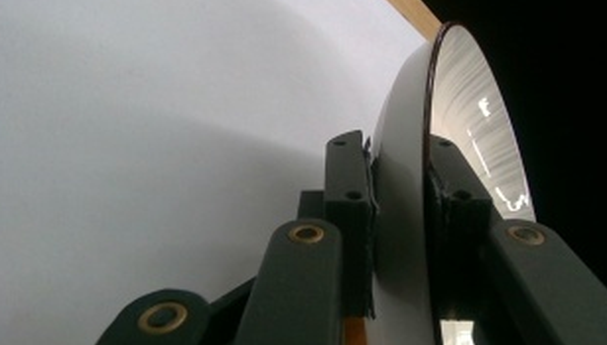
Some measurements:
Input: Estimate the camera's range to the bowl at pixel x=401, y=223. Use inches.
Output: I'd say 3.3 in.
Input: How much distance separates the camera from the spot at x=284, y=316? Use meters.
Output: Close to 0.056 m.
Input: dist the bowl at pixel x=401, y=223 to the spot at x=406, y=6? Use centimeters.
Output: Approximately 41.8 cm.
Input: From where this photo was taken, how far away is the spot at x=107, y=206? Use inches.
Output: Roughly 5.1 in.
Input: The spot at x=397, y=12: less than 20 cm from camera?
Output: no
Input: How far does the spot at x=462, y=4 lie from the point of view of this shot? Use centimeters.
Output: I'd estimate 138.5 cm.
